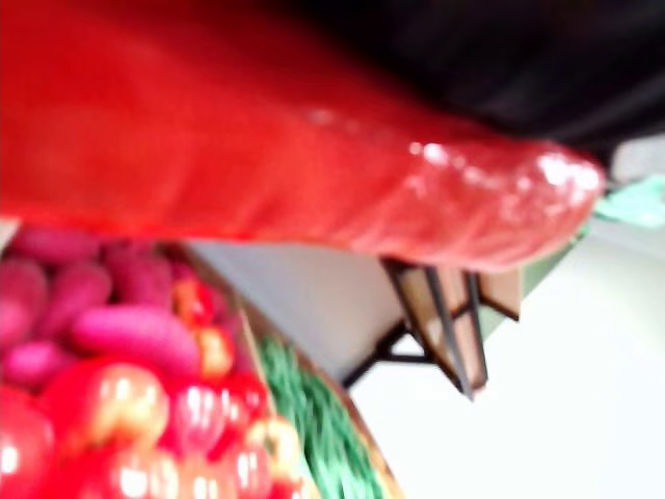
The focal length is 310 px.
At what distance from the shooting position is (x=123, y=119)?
0.107 m

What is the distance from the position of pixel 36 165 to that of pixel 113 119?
31 mm

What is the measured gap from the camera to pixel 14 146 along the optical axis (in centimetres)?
10.1

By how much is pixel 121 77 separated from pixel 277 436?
387mm

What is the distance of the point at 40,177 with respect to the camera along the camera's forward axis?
0.109 meters

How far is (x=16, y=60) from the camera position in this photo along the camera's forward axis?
0.091m

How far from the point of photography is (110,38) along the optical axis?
3.93 inches

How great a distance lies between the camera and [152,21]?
107mm

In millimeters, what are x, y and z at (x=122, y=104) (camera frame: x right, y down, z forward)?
(-74, -52, 105)

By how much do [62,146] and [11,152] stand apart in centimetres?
1.5

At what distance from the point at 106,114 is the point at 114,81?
0.036 ft

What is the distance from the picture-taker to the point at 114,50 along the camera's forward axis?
0.331 feet

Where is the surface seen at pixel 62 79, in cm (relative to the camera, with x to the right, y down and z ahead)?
(-8.8, -5.6, 9.7)

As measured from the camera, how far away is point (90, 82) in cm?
10.0
